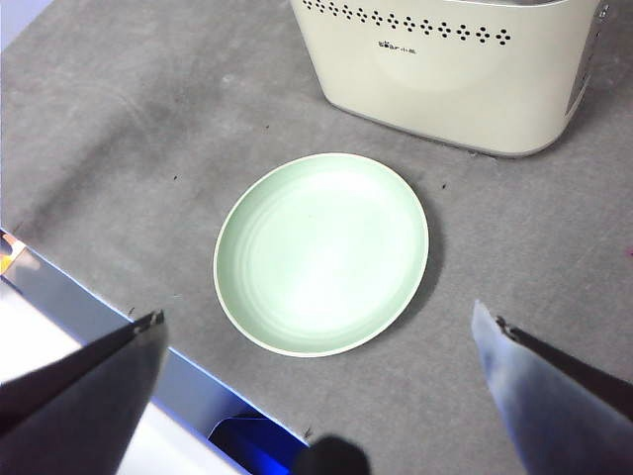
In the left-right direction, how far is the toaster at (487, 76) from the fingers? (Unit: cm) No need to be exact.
12 centimeters right
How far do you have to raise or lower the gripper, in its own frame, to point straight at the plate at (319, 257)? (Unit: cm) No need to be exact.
9 centimeters down
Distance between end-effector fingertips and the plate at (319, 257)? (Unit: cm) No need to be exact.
around 28 centimeters
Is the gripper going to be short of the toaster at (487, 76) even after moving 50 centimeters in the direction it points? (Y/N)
N
